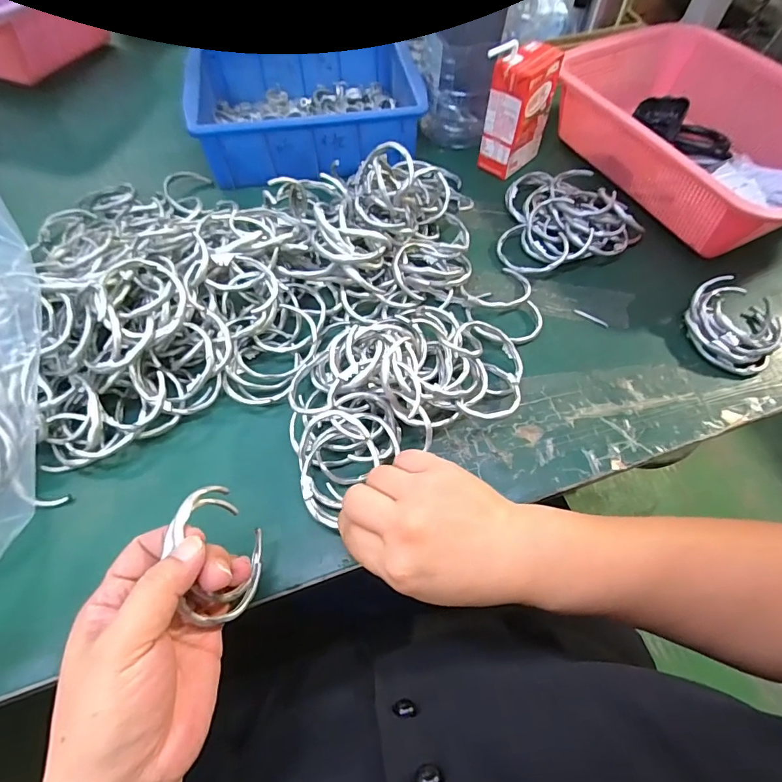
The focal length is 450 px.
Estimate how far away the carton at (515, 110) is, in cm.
47.8
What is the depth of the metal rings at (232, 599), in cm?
25.2
